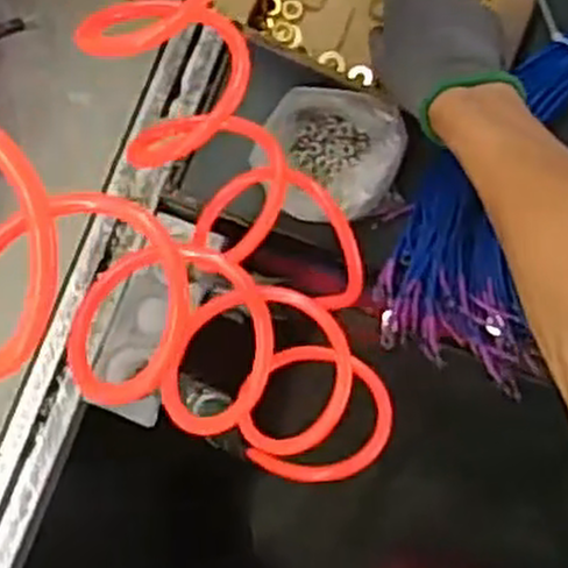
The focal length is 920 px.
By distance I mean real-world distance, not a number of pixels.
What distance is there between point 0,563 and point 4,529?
0.024 m

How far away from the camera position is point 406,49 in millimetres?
582

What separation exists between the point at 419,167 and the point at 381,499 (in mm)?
901

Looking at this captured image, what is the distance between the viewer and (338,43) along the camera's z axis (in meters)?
0.692

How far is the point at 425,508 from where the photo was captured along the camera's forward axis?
143.7 cm

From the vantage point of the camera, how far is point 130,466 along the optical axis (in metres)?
1.286

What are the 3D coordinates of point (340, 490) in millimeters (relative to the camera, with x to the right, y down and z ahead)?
(92, 330, 1512)

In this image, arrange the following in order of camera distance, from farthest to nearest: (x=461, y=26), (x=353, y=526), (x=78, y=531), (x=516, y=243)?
(x=353, y=526) > (x=78, y=531) > (x=461, y=26) > (x=516, y=243)

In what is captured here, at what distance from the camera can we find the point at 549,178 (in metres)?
0.452

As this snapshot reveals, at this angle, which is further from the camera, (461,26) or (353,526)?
(353,526)

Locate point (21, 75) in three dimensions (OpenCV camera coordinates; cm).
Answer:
(-19.6, -15.7, 67.9)

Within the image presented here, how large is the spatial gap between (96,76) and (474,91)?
0.296 m

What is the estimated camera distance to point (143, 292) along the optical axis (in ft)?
2.268

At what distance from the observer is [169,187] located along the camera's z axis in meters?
0.683

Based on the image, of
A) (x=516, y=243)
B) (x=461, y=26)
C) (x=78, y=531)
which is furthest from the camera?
(x=78, y=531)

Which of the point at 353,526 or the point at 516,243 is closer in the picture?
the point at 516,243

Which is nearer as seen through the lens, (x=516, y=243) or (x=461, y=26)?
(x=516, y=243)

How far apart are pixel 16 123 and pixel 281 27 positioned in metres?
0.214

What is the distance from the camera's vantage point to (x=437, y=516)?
142.7 cm

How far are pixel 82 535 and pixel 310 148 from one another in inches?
30.88

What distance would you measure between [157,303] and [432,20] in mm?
291

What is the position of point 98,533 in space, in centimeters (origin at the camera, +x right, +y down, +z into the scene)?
(-25.0, 33.4, 127.5)

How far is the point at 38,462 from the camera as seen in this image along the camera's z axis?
0.681 metres
